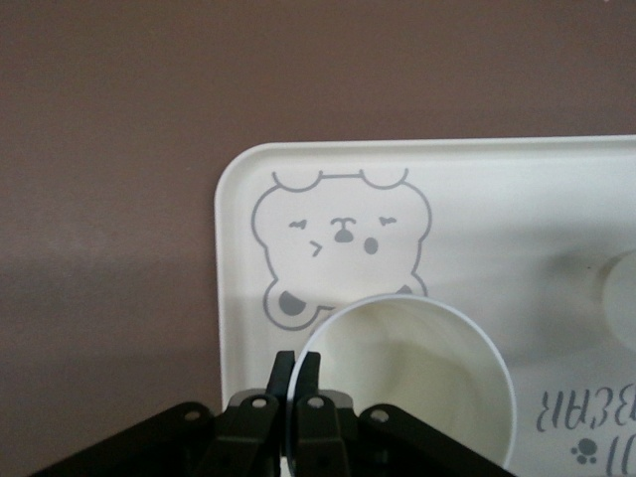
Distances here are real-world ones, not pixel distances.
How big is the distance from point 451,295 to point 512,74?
14.1 cm

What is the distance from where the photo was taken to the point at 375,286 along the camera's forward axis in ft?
0.73

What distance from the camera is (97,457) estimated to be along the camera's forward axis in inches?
3.70

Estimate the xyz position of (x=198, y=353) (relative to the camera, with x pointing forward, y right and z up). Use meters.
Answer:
(0.218, -0.070, -0.063)

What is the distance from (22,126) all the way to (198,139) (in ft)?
0.32

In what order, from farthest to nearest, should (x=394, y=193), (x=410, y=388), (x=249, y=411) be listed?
(x=394, y=193) → (x=410, y=388) → (x=249, y=411)

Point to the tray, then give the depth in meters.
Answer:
(478,189), 0.228 meters

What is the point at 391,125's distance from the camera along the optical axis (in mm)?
229

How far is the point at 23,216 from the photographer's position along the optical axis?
215 mm

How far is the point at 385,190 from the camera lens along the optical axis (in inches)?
8.83

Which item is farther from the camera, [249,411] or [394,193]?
[394,193]

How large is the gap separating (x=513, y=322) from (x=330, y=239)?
119 millimetres

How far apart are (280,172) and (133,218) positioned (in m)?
0.09

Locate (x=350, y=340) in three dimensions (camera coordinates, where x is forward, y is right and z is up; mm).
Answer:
(212, 16, -54)

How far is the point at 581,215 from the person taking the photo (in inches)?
9.11

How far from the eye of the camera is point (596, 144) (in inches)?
9.04

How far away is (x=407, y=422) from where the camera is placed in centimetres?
10.8
